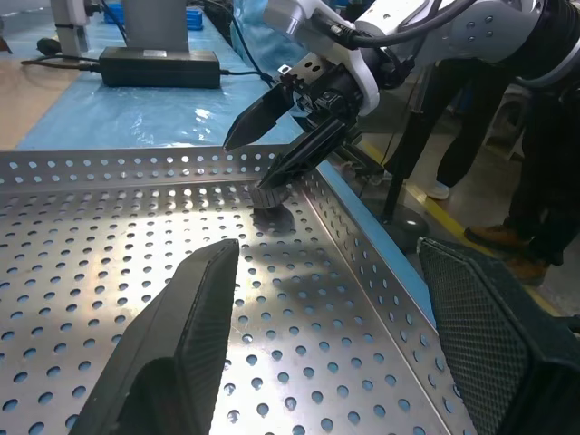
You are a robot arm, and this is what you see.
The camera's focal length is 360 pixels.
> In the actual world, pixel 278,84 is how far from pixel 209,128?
19.8 centimeters
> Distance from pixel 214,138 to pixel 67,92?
29.2 centimeters
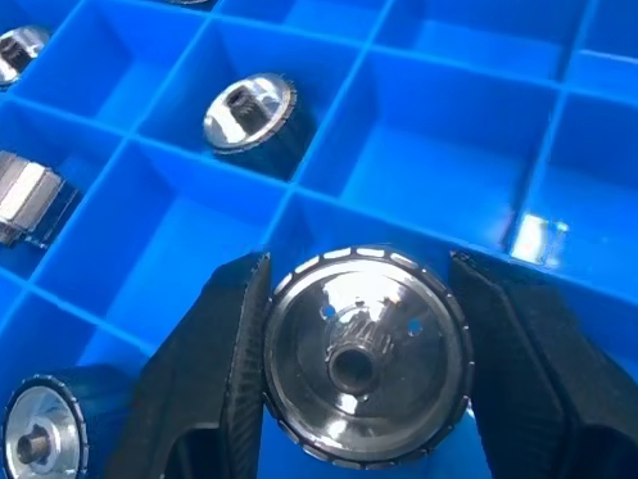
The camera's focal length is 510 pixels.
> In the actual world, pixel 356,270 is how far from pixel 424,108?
9.3 centimeters
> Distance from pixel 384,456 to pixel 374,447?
0.2 centimeters
